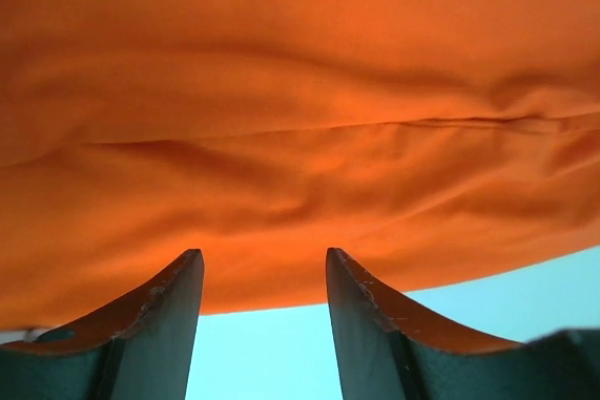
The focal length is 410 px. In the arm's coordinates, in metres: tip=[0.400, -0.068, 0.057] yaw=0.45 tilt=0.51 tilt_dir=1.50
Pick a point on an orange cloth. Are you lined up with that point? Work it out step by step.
Orange cloth: pixel (264, 112)
Going straight down, the gripper lands at: (239, 212)
Offset right in the image ~ 0.010 m
Offset up in the image ~ 0.044 m
Image right, in the arm's axes = (cos(yaw), sin(yaw)) = (cos(0.45), sin(0.45)) = (0.900, 0.435)
Image up, in the arm's axes = (-sin(yaw), cos(yaw)) = (-0.435, 0.900)
Move = offset right * image right + offset up * image up = 0.010 * (0.900, 0.435) + 0.044 * (-0.435, 0.900) = (-0.010, 0.044) m
Target = tip + move = (0.400, -0.068) + (-0.010, 0.044) = (0.390, -0.024) m
Length of the move = sqrt((-0.010)**2 + 0.044**2) = 0.045 m
Lined up (within 0.02 m)? 0.045 >= 0.02, so no
